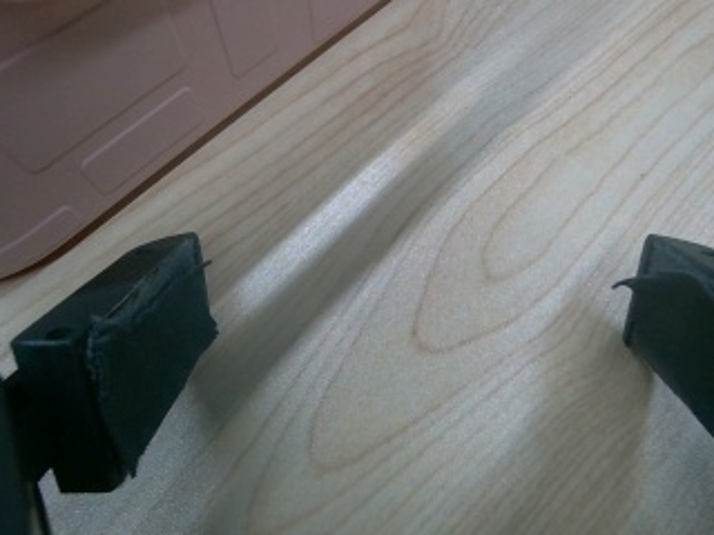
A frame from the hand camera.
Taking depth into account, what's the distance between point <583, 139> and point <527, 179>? Close to 0.8 inches.
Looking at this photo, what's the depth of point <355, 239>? It's 4.4 inches away.
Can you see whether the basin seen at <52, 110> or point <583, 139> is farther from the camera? Farther: point <583, 139>
